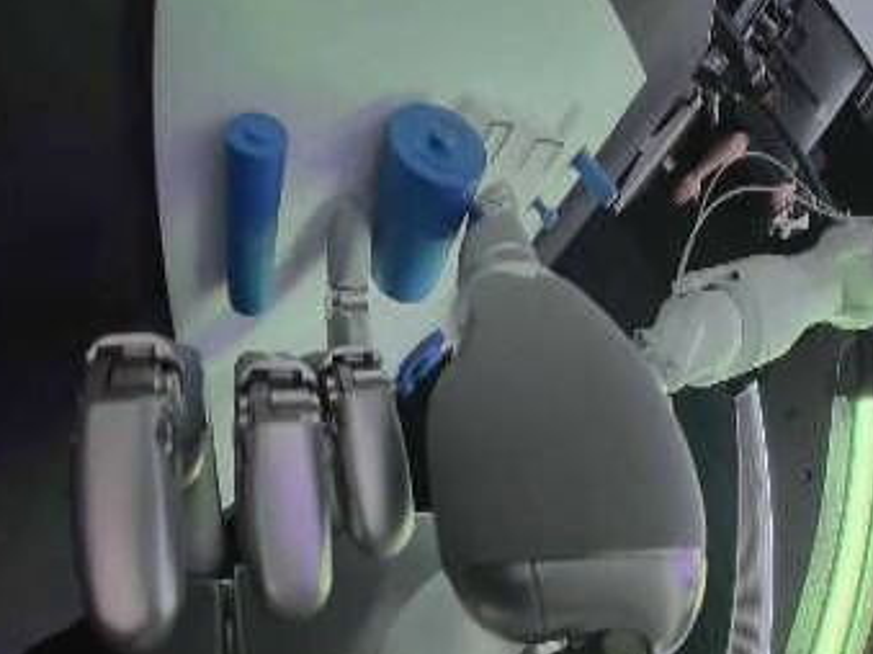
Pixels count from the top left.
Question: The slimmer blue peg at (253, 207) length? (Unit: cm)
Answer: ~4.7 cm

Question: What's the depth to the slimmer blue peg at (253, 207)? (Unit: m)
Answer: ~0.073 m

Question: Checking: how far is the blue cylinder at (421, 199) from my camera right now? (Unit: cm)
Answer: ~10.8 cm

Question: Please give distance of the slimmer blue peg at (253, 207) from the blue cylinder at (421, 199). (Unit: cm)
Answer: ~5.4 cm

